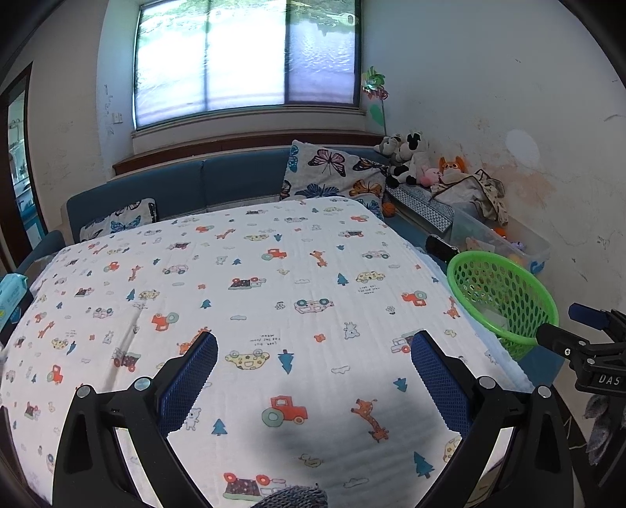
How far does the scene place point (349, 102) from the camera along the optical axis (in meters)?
1.86

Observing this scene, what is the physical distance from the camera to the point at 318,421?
7.79 inches

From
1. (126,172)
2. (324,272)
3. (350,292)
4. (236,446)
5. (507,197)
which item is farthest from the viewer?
(126,172)

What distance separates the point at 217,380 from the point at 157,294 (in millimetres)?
202

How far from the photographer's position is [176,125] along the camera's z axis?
1487 millimetres

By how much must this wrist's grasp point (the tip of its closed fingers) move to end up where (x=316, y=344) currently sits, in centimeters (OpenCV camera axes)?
(0.5, 5.9, 14.7)

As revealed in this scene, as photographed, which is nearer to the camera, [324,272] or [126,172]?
[324,272]

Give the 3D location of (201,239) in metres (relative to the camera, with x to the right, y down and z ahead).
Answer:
(-0.240, -0.057, 0.481)

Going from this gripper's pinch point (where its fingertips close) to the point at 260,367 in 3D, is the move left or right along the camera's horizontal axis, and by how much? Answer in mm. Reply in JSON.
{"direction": "left", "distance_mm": 57}

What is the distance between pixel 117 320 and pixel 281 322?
271 mm

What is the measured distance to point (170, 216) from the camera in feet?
3.98

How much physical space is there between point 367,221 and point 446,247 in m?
0.58

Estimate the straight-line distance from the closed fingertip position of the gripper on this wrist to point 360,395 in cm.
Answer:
14.4

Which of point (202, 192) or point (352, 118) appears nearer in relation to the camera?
point (202, 192)

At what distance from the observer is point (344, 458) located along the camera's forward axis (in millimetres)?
165

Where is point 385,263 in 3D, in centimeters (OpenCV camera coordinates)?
(13.1, -0.5, 41.8)

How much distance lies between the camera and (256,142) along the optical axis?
1422 millimetres

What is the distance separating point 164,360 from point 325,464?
0.22 m

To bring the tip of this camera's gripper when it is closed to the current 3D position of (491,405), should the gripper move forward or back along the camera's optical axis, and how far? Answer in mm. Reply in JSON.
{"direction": "back", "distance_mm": 81}

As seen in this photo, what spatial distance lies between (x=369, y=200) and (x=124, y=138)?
1.91 metres

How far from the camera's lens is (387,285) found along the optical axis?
0.37m

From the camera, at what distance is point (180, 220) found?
1.879 feet

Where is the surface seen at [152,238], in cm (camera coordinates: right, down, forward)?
(-39.2, -6.7, 49.4)

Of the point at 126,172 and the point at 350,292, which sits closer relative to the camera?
the point at 350,292

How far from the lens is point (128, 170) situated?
122.1cm

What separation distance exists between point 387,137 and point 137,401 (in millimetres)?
1682

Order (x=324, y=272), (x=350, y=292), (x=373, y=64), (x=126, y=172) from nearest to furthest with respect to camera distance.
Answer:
(x=350, y=292), (x=324, y=272), (x=126, y=172), (x=373, y=64)
